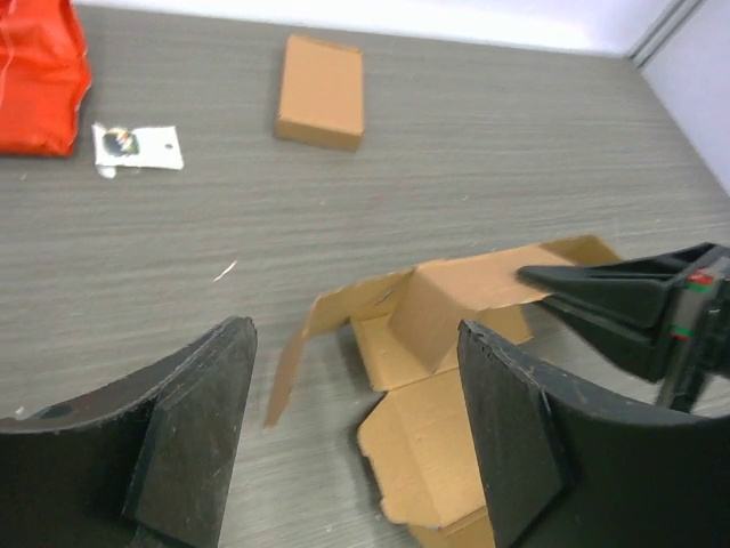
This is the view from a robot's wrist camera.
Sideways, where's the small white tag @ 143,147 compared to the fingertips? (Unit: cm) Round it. Left 19 centimetres.
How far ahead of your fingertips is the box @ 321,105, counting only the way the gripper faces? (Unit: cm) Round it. Around 33 centimetres.
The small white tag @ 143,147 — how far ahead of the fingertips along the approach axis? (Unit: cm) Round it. Around 25 centimetres.
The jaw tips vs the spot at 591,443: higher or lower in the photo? Higher.
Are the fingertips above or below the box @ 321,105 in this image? Below.
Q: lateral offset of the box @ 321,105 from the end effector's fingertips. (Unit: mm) Left 38 millimetres.
